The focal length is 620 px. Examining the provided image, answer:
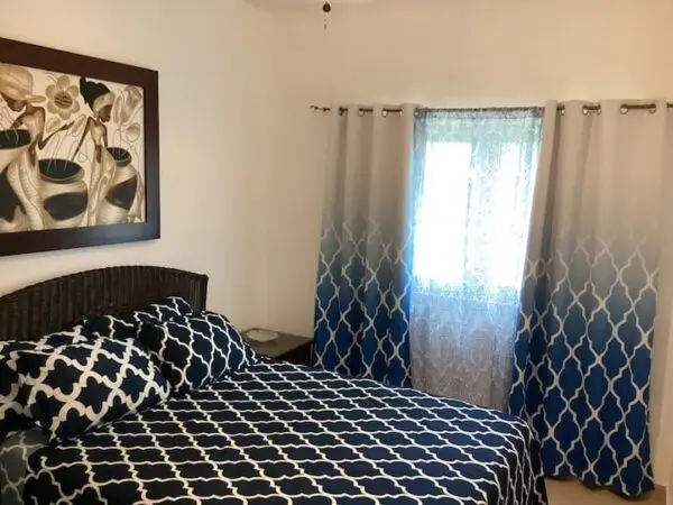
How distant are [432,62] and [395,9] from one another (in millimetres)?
368

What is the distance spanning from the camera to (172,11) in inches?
124

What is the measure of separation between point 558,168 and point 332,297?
1.46 meters

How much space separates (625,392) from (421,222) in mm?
1337

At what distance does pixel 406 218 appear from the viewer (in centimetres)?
342

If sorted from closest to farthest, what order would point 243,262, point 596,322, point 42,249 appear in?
point 42,249 < point 596,322 < point 243,262

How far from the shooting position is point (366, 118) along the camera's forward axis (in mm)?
3547

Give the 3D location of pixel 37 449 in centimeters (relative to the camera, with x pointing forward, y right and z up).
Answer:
(216, -104, -68)

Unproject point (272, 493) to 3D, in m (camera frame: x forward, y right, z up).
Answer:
(1.93, -0.20, -0.75)

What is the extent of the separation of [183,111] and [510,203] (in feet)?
5.81

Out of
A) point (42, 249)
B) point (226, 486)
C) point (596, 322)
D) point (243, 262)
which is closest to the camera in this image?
point (226, 486)

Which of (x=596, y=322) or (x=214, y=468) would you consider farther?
(x=596, y=322)

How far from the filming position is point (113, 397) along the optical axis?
2322mm

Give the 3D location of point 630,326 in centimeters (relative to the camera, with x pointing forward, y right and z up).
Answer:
(303, 143, -36)

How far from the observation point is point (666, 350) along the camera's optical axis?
309 centimetres

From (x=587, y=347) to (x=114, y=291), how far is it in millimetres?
2317

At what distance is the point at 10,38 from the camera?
2414 mm

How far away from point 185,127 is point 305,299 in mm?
1315

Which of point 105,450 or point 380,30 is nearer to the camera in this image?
point 105,450

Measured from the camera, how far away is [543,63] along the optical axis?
3141 mm

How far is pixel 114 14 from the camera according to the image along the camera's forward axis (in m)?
2.84

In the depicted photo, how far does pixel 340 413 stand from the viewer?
253 centimetres

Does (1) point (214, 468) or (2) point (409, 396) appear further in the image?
(2) point (409, 396)
